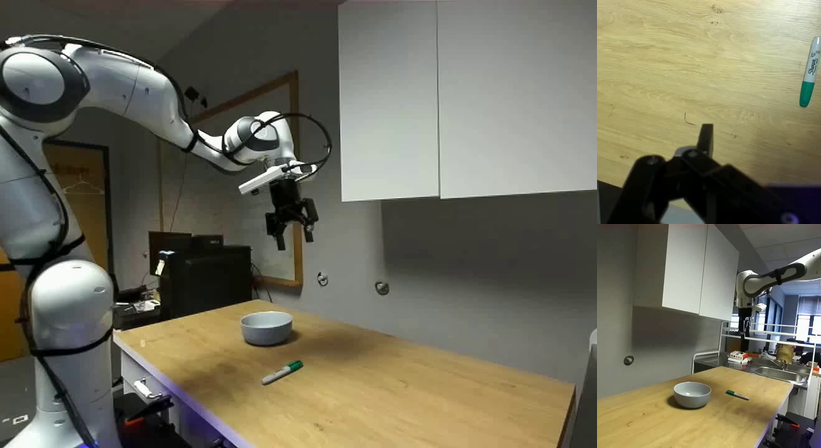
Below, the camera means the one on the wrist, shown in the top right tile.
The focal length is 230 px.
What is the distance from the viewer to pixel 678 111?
0.570 metres

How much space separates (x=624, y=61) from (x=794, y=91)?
408 millimetres

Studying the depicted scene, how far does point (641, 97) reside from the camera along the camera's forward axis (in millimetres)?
592

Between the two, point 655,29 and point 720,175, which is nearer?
point 720,175

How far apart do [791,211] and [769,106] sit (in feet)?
1.433

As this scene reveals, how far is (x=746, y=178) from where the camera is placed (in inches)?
3.54

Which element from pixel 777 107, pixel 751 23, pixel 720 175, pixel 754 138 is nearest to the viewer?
pixel 720 175

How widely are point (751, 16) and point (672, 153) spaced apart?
389 mm

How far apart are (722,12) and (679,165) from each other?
41.9cm

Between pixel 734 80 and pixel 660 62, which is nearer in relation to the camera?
pixel 734 80

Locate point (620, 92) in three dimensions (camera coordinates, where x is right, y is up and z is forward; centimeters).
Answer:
(-22.8, 5.0, 61.0)

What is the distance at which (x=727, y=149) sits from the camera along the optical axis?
55.6 cm

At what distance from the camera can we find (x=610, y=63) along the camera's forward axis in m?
0.592

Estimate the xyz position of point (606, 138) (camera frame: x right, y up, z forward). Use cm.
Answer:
(-29.1, -7.7, 67.5)

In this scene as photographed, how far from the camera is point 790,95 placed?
469mm

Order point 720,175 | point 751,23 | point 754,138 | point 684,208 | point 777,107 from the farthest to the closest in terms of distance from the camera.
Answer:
point 684,208, point 754,138, point 777,107, point 751,23, point 720,175

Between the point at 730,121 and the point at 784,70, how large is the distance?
16.6cm

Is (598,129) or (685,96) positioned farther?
(598,129)

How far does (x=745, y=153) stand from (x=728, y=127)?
76 millimetres

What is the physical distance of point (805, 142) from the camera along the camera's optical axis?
488mm

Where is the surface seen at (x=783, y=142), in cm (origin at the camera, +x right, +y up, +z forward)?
(16.9, -6.8, 50.4)

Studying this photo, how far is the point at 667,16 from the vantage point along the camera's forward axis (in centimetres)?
50.6

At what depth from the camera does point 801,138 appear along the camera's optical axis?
488 millimetres
